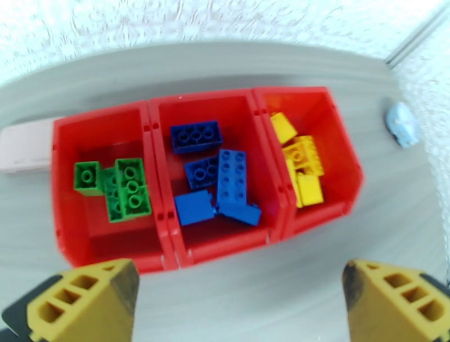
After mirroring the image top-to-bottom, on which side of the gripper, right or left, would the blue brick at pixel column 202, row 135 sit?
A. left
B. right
A
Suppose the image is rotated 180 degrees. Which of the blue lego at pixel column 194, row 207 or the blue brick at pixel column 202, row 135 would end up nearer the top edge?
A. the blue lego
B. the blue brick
A
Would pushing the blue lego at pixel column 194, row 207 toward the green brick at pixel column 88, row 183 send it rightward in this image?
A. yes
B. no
B
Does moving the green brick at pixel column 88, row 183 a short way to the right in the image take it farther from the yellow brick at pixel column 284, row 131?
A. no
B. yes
A
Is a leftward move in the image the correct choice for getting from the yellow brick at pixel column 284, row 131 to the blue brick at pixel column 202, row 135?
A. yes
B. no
A
